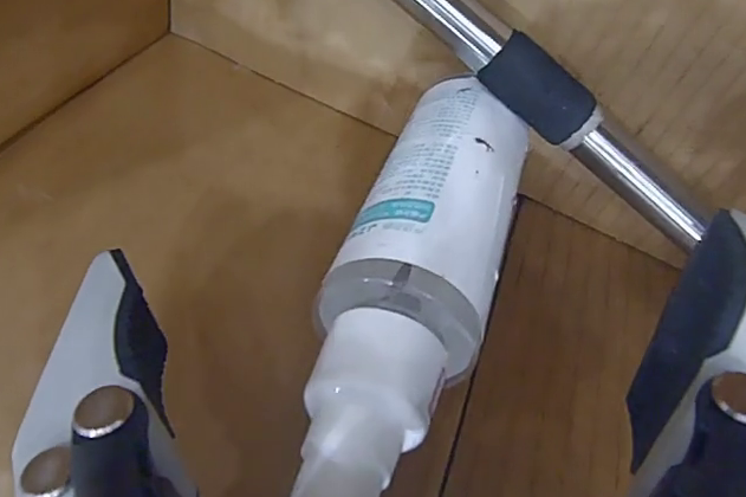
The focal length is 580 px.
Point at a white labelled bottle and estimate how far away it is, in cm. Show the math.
Location: (407, 291)
Endpoints: (320, 291), (478, 348)
Apparent size = √((478 − 320)² + (348 − 291)²) = 168 px
Actual size ≈ 3.7 cm
Depth = focal length × actual size / apparent size = 580 × 3.7 / 168 = 12.8 cm
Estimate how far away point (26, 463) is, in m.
0.08
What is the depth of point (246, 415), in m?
0.13
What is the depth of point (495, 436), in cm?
14.7
